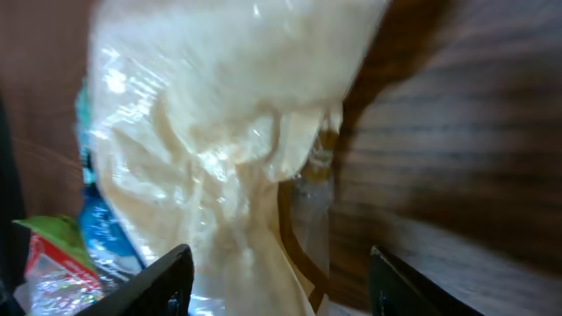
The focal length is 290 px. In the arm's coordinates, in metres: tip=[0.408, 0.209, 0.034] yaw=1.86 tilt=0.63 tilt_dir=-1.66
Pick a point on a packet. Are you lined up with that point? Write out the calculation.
Packet: at (227, 132)
Where the gripper would land if lowered straight down: (330, 217)
Gap right in the image: about -0.025 m
Gap up in the image: about 0.041 m
Image right, in the arm's axes = (cos(yaw), sin(yaw)) = (cos(1.86), sin(1.86)) = (-0.285, 0.958)
Image up, in the arm's axes = (-sin(yaw), cos(yaw)) = (-0.958, -0.285)
Move = gap right * image right + gap up * image up = -0.025 * (-0.285, 0.958) + 0.041 * (-0.958, -0.285) = (-0.032, -0.036) m
Goal = tip + move = (0.408, 0.209) + (-0.032, -0.036) = (0.376, 0.173) m
Length of the move = sqrt((-0.032)^2 + (-0.036)^2) = 0.048 m
Lined up (within 0.02 m)? 0.048 >= 0.02, so no
